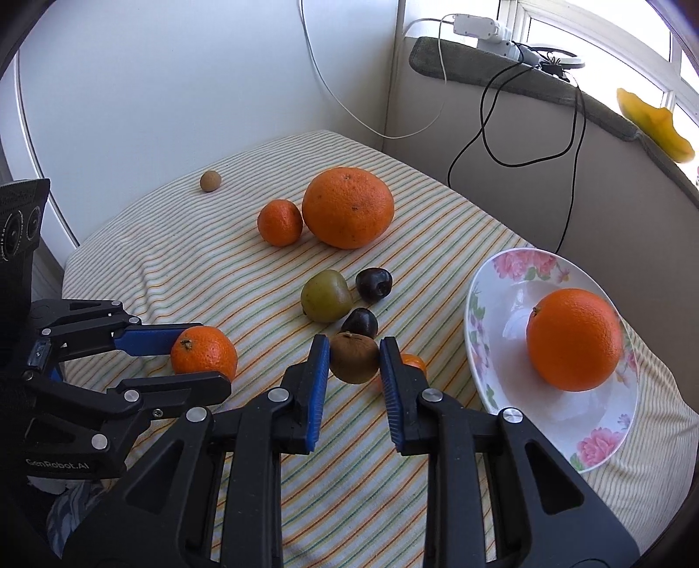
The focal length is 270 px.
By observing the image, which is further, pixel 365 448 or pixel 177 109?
pixel 177 109

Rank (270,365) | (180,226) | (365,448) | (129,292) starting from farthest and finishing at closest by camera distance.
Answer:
(180,226), (129,292), (270,365), (365,448)

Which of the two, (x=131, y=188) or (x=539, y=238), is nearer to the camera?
(x=131, y=188)

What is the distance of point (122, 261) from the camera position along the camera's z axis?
0.19 metres

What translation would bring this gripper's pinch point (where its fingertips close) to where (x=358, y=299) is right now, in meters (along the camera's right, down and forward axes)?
(0.004, -0.020, 0.056)

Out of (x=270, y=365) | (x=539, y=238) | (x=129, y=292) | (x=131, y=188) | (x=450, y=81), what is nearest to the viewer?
(x=270, y=365)

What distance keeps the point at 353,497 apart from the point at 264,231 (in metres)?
0.19

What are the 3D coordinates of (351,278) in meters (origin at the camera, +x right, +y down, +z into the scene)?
(0.000, 0.001, 0.198)

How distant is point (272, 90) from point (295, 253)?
27.6 cm

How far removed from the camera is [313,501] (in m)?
0.10

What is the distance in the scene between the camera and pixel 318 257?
8.37 inches

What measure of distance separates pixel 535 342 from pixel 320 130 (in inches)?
16.42

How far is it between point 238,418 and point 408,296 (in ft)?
0.48

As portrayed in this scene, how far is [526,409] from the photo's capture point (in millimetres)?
125

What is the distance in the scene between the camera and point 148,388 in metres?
0.08

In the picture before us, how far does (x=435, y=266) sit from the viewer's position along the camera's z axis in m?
0.21

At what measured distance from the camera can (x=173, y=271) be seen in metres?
0.19

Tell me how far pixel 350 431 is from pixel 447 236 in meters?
0.18

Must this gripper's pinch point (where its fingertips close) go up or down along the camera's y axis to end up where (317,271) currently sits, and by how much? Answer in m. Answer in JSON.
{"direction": "up", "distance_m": 0.041}

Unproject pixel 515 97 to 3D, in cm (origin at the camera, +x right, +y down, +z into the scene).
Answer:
(25.2, -27.5, 28.7)

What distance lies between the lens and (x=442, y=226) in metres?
0.24

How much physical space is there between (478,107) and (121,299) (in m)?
0.53

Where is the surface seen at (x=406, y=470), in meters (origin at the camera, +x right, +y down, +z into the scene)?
(0.029, 0.101, 0.111)

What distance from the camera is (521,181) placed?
1.195ft

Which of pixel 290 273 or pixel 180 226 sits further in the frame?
pixel 180 226

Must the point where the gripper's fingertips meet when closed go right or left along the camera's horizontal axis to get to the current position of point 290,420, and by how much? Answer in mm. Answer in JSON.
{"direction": "left", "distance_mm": 19}

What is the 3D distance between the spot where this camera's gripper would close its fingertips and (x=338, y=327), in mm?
42
